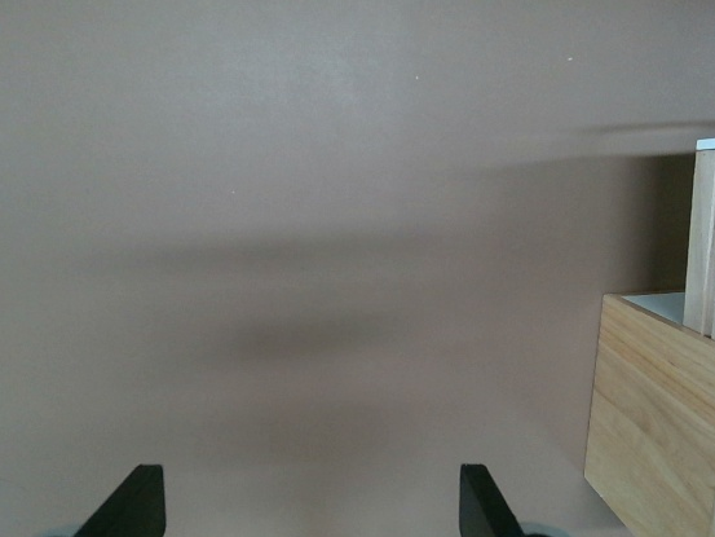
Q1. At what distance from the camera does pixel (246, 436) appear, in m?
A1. 0.590 m

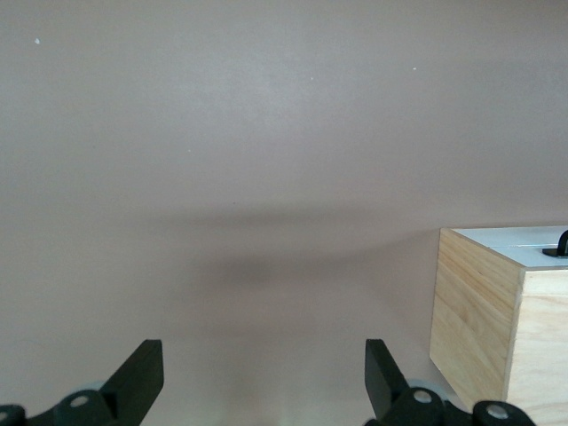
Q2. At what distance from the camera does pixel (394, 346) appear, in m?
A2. 0.643 m

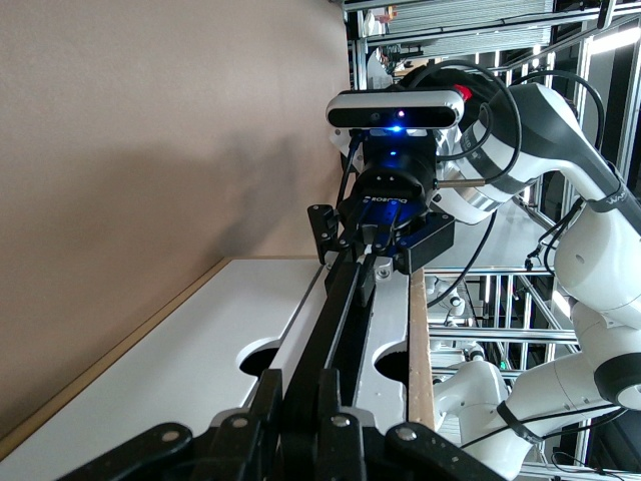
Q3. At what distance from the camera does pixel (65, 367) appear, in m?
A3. 0.234 m

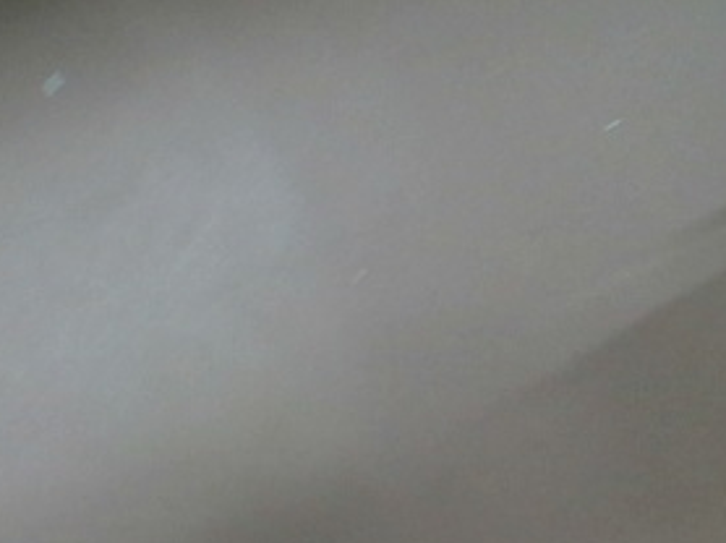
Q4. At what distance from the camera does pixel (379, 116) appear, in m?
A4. 0.566 m

